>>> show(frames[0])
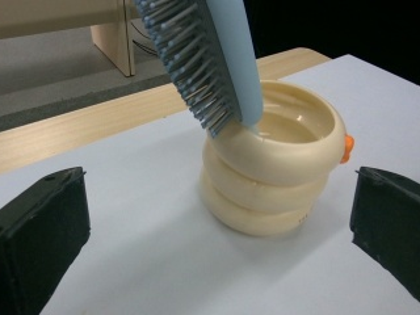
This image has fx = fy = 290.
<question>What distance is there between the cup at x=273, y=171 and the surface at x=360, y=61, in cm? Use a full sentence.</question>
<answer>A string stretched from the cup at x=273, y=171 to the surface at x=360, y=61 would measure 46.0 cm.</answer>
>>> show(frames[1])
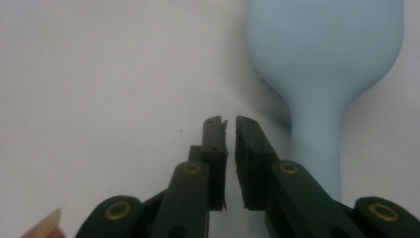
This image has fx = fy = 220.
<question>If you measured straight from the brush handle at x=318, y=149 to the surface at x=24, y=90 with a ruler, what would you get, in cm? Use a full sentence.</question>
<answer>The actual distance between the brush handle at x=318, y=149 and the surface at x=24, y=90 is close to 19.3 cm.</answer>
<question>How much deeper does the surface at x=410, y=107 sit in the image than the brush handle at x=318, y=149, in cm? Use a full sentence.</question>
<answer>Compared with the brush handle at x=318, y=149, the surface at x=410, y=107 is farther from the lens by 3.3 cm.</answer>
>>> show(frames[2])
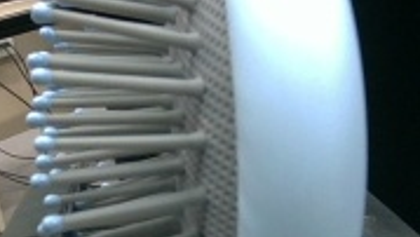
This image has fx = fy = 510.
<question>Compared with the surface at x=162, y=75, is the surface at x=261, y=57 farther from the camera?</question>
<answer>Nope</answer>
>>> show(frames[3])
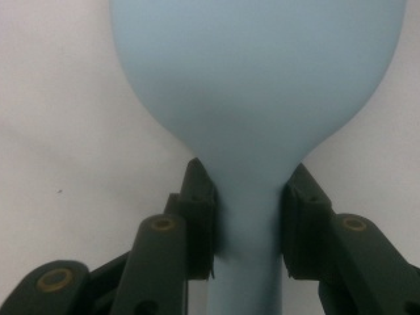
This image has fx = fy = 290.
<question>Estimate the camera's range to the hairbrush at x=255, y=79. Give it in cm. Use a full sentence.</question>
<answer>Relative to the camera, the hairbrush at x=255, y=79 sits at a depth of 6.8 cm.</answer>
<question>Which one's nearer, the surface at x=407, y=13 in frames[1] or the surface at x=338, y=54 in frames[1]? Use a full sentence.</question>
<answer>Weighing the surface at x=407, y=13 in frames[1] against the surface at x=338, y=54 in frames[1] for camera distance, the nearer is the surface at x=338, y=54 in frames[1].</answer>
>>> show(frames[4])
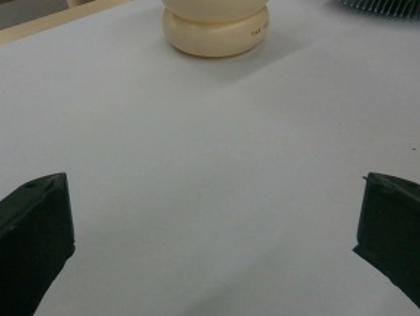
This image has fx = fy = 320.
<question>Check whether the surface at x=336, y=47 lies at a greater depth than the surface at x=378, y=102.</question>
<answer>Yep</answer>
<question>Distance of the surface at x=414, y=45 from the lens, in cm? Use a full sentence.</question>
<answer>Looking through the camera, the surface at x=414, y=45 is about 30.9 cm away.</answer>
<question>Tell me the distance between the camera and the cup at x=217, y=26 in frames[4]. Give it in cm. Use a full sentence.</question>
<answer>As far as I can tell, the cup at x=217, y=26 in frames[4] is 27.1 cm from the camera.</answer>
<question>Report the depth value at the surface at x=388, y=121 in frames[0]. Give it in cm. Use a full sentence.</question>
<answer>The distance between the lens and the surface at x=388, y=121 in frames[0] is 39.6 cm.</answer>
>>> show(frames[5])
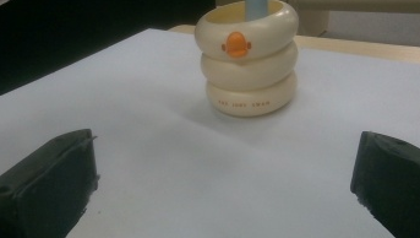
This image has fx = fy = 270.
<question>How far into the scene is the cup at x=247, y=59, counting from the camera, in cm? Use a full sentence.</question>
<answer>From the viewpoint of this photo, the cup at x=247, y=59 is 24.7 cm away.</answer>
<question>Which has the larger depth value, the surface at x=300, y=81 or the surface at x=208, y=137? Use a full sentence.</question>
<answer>Between the surface at x=300, y=81 and the surface at x=208, y=137, the more distant from the lens is the surface at x=300, y=81.</answer>
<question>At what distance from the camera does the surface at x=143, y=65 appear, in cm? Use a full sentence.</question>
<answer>The camera's distance to the surface at x=143, y=65 comes out to 46.5 cm.</answer>
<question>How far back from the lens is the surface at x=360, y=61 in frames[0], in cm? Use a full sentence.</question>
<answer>The surface at x=360, y=61 in frames[0] is at a depth of 53.5 cm.</answer>
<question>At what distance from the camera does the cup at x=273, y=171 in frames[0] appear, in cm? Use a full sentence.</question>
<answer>The cup at x=273, y=171 in frames[0] is at a depth of 18.7 cm.</answer>
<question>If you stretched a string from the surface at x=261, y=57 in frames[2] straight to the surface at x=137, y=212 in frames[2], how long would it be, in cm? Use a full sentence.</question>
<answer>As the crow flies, the surface at x=261, y=57 in frames[2] to the surface at x=137, y=212 in frames[2] is 3.1 cm.</answer>
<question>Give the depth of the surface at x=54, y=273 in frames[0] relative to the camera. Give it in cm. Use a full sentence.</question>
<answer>From where the picture was taken, the surface at x=54, y=273 in frames[0] is about 7.2 cm away.</answer>
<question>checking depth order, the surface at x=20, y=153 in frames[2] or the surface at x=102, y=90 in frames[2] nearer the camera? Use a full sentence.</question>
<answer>Of the surface at x=20, y=153 in frames[2] and the surface at x=102, y=90 in frames[2], the shallower in depth is the surface at x=102, y=90 in frames[2].</answer>
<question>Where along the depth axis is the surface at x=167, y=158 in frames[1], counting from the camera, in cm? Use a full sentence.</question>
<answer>The depth of the surface at x=167, y=158 in frames[1] is 13.0 cm.</answer>
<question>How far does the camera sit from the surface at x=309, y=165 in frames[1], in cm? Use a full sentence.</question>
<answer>The range from the camera to the surface at x=309, y=165 in frames[1] is 8.1 cm.</answer>
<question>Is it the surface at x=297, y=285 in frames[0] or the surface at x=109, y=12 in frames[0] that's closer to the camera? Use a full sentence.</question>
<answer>Of the surface at x=297, y=285 in frames[0] and the surface at x=109, y=12 in frames[0], the lower depth value goes to the surface at x=297, y=285 in frames[0].</answer>
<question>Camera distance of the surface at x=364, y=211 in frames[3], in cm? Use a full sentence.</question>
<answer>Along the camera's viewing axis, the surface at x=364, y=211 in frames[3] is 11.4 cm out.</answer>
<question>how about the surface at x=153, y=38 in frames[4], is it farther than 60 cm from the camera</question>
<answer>Nope</answer>
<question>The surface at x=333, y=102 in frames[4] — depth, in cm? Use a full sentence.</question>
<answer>Along the camera's viewing axis, the surface at x=333, y=102 in frames[4] is 25.3 cm out.</answer>
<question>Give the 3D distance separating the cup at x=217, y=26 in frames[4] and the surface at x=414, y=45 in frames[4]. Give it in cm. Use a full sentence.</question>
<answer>distance from the cup at x=217, y=26 in frames[4] to the surface at x=414, y=45 in frames[4] is roughly 19.1 cm</answer>
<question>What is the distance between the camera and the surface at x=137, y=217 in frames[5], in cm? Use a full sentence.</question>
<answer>The surface at x=137, y=217 in frames[5] has a depth from the camera of 20.7 cm.</answer>
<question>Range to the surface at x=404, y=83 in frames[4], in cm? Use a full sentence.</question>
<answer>Measured from the camera, the surface at x=404, y=83 in frames[4] is 26.7 cm away.</answer>
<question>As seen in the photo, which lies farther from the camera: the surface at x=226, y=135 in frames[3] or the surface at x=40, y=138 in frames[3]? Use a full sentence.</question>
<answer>Between the surface at x=226, y=135 in frames[3] and the surface at x=40, y=138 in frames[3], the more distant from the lens is the surface at x=40, y=138 in frames[3].</answer>
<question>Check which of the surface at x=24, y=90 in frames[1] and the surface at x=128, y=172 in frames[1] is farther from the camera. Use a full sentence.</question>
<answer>When the surface at x=24, y=90 in frames[1] and the surface at x=128, y=172 in frames[1] are compared by camera distance, the farther is the surface at x=24, y=90 in frames[1].</answer>
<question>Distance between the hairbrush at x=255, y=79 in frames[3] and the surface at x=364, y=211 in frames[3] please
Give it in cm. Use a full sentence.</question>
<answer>The vector from the hairbrush at x=255, y=79 in frames[3] to the surface at x=364, y=211 in frames[3] has a length of 8.0 cm.</answer>
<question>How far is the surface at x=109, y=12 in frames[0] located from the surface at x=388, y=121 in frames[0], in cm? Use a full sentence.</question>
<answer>The distance separating the surface at x=109, y=12 in frames[0] and the surface at x=388, y=121 in frames[0] is roughly 147.3 cm.</answer>
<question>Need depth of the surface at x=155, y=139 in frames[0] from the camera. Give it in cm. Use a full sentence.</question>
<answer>The depth of the surface at x=155, y=139 in frames[0] is 32.6 cm.</answer>
